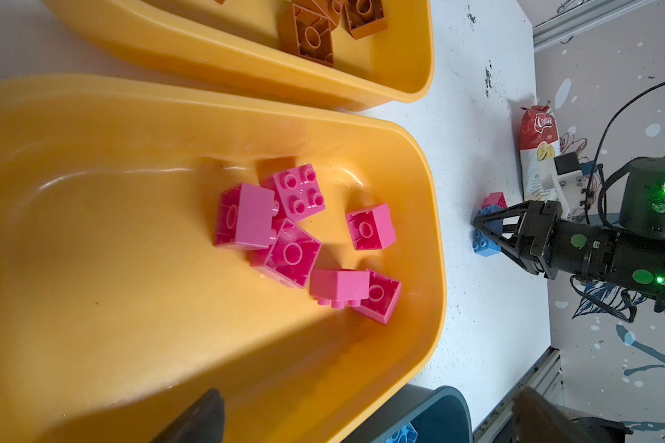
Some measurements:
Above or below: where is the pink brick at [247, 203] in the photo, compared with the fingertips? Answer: above
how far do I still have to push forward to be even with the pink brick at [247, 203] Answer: 87 mm
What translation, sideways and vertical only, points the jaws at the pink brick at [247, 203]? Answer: 65 mm to the left, then 28 mm up
